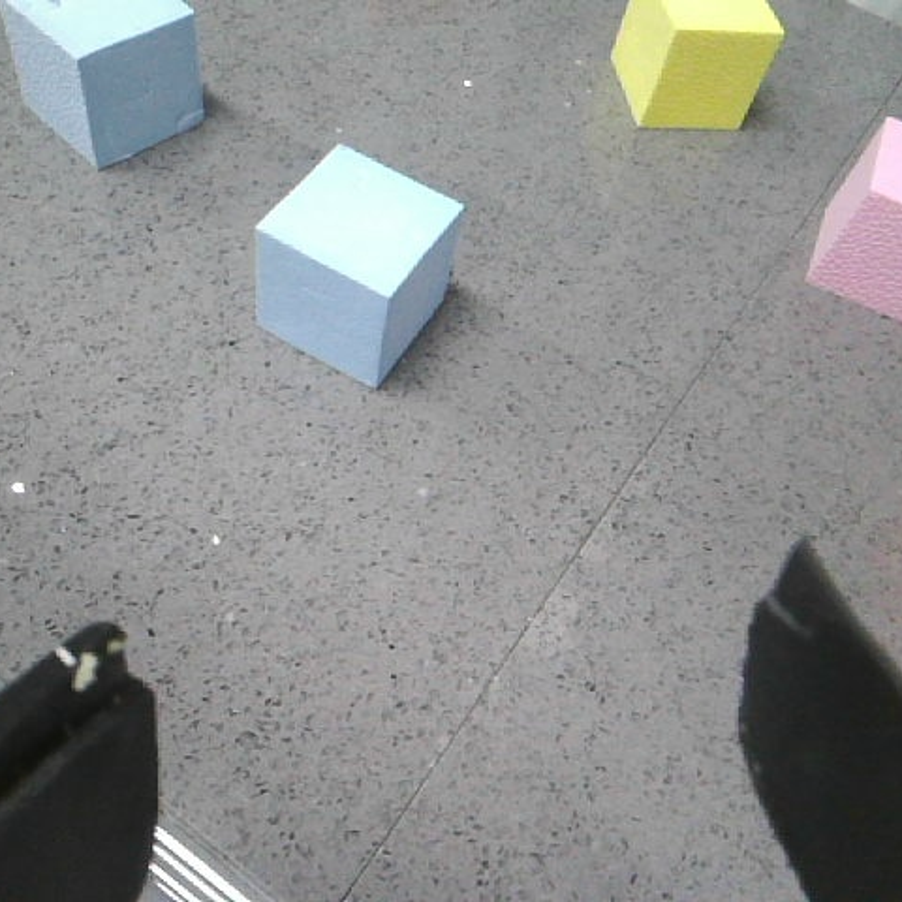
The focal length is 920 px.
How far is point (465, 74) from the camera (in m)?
0.515
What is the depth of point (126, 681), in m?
0.109
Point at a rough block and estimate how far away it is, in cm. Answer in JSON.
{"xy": [102, 74], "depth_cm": 40.0}
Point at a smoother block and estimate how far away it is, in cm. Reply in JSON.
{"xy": [357, 264], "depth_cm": 34.3}
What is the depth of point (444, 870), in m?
0.285
